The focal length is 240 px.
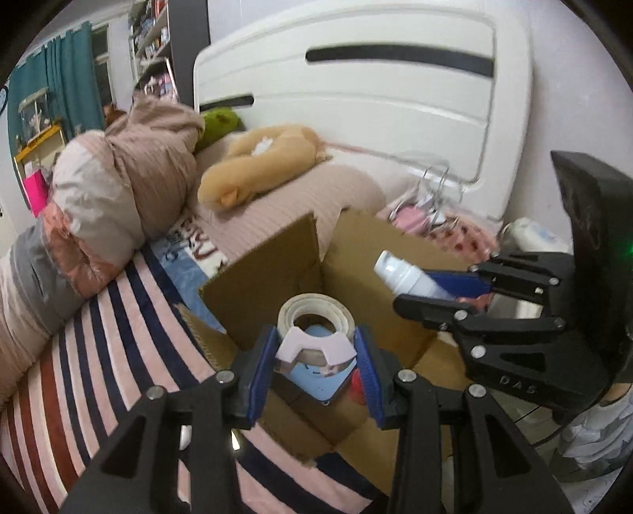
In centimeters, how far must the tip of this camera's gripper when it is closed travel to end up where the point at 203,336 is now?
8.6

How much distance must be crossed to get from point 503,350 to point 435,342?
10.4cm

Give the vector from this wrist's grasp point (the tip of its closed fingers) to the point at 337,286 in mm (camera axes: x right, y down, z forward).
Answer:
(25, -13, 148)

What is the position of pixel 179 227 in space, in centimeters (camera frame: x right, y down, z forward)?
(-37.1, -11.1, 58.2)

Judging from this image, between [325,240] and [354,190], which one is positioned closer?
[325,240]

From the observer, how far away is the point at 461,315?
113 mm

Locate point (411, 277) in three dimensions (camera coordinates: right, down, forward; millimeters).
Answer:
(62, 6, 150)

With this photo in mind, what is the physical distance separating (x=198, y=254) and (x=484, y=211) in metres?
0.659

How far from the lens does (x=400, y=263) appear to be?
0.157 m

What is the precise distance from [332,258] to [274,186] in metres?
0.283

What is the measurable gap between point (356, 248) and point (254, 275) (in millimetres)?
106

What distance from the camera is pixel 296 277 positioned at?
260mm

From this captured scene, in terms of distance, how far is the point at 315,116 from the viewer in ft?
2.072

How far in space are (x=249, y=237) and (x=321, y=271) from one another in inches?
7.09

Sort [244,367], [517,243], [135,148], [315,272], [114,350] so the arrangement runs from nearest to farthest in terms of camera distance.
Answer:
1. [244,367]
2. [315,272]
3. [114,350]
4. [135,148]
5. [517,243]

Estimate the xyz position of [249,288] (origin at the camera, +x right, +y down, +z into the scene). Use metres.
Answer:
(-0.061, 0.019, 0.217)

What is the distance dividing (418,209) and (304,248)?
1.045ft

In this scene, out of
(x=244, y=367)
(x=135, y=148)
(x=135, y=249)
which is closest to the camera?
(x=244, y=367)

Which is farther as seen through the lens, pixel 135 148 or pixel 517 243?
pixel 517 243

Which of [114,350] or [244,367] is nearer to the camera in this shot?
[244,367]

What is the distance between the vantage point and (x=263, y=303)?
24.2cm

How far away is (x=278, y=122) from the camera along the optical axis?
28.95 inches

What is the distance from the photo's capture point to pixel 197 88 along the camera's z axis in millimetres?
937

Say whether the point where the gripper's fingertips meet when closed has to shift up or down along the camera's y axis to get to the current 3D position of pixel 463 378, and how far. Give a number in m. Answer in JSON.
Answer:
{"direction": "down", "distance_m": 0.052}

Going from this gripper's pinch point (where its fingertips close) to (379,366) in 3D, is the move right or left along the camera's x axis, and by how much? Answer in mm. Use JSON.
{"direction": "right", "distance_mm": 24}

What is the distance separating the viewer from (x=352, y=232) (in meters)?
0.249

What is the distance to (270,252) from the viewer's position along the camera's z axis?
21.5 centimetres
